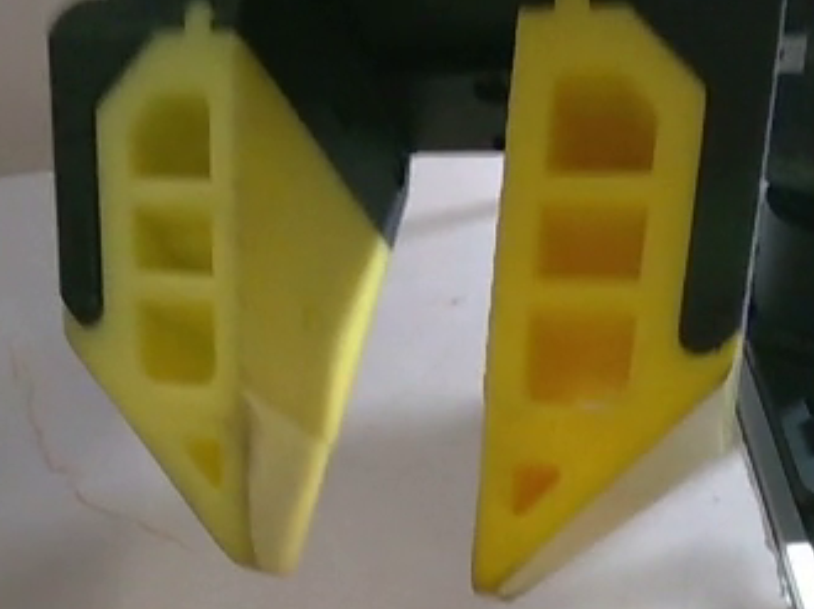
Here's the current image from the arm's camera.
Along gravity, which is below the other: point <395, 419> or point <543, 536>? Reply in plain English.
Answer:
It's point <395, 419>.
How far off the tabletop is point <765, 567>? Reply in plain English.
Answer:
Its height is 0.000 m.
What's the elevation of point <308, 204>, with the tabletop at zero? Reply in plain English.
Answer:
It's 0.210 m up.
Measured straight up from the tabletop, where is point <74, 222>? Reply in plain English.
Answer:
It's 0.219 m up.
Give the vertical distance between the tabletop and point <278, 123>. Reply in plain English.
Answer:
Its height is 0.223 m.
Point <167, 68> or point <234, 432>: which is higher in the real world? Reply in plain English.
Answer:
It's point <167, 68>.
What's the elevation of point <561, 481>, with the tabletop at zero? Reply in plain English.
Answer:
It's 0.199 m up.
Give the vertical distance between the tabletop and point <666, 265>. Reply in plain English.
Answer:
It's 0.217 m up.
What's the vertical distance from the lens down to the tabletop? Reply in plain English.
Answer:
It's 0.276 m up.
